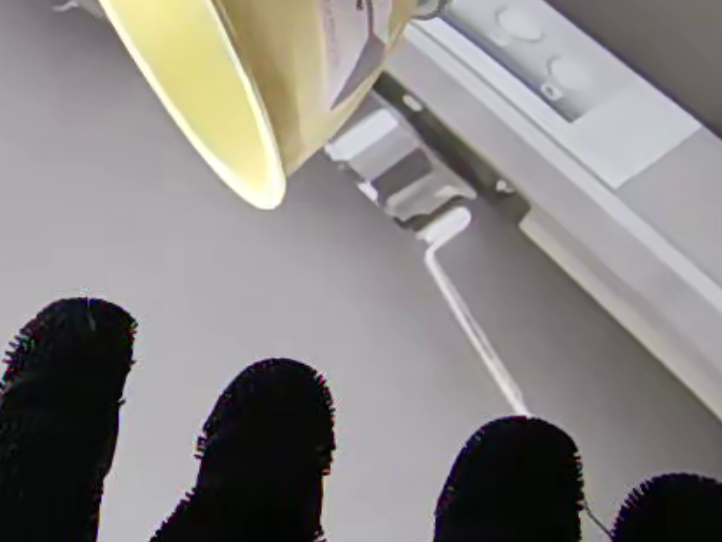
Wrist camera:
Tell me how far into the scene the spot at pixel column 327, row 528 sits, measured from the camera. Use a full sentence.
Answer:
The spot at pixel column 327, row 528 sits 46.7 cm from the camera.
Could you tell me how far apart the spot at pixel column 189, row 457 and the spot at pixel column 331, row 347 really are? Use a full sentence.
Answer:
Measured point to point, the spot at pixel column 189, row 457 and the spot at pixel column 331, row 347 are 9.1 cm apart.
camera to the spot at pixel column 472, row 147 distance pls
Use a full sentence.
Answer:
The distance between the lens and the spot at pixel column 472, row 147 is 53.1 cm.
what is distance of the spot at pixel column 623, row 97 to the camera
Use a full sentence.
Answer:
The spot at pixel column 623, row 97 is at a depth of 53.0 cm.
